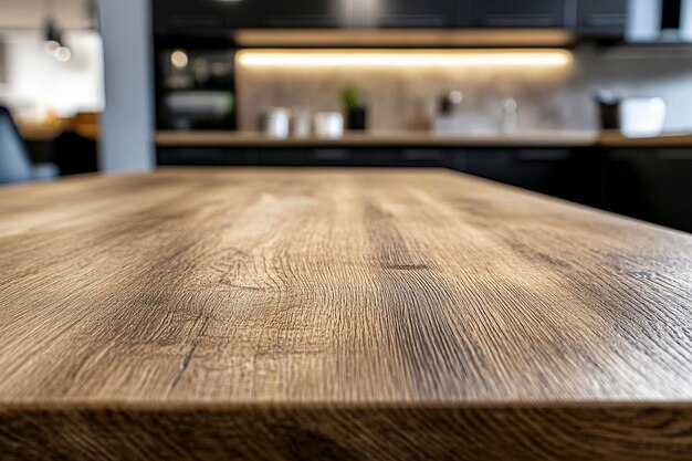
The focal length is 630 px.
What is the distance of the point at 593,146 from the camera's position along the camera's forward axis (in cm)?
351

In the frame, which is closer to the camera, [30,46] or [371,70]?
[371,70]

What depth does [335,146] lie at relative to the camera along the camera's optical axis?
11.6 feet

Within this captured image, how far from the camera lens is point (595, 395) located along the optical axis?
0.24m

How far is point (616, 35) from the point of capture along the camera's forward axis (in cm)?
353

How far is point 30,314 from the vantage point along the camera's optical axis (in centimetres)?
35

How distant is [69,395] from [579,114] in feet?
13.4

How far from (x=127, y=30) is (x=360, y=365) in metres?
3.91

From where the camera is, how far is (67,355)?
0.28 m

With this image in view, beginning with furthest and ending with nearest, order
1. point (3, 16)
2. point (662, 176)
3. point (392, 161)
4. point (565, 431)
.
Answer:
point (3, 16), point (392, 161), point (662, 176), point (565, 431)

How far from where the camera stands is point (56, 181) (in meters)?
1.53

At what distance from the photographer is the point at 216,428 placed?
9.2 inches

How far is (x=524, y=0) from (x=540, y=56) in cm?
47

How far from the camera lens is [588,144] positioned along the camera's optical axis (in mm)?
3492

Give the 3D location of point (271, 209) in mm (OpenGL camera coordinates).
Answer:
(-113, 32, -949)

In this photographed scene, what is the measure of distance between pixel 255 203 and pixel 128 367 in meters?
0.78

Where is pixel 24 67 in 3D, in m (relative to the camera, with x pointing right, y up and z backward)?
(-4.98, 2.52, -9.71)

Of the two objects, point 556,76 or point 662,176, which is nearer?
point 662,176

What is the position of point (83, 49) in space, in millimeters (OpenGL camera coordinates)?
(-4135, 2855, -9859)

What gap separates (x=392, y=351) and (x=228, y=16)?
3585 mm

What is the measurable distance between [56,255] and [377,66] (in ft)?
11.8

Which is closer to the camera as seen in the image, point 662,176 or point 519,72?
point 662,176

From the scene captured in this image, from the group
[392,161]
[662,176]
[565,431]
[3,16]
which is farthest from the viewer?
[3,16]
